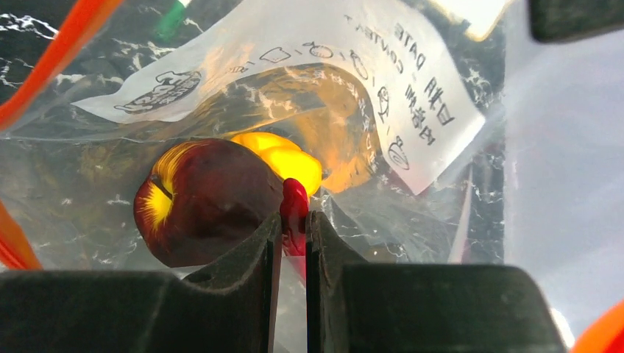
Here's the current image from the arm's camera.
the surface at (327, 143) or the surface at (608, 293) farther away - The surface at (608, 293).
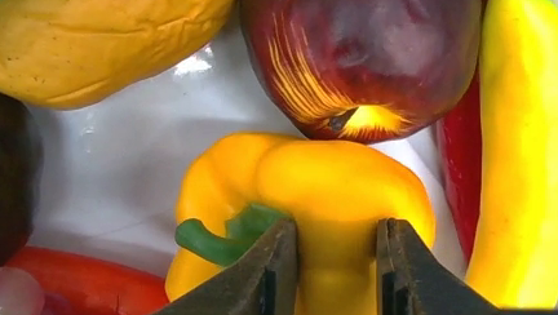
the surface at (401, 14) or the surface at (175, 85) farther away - The surface at (175, 85).
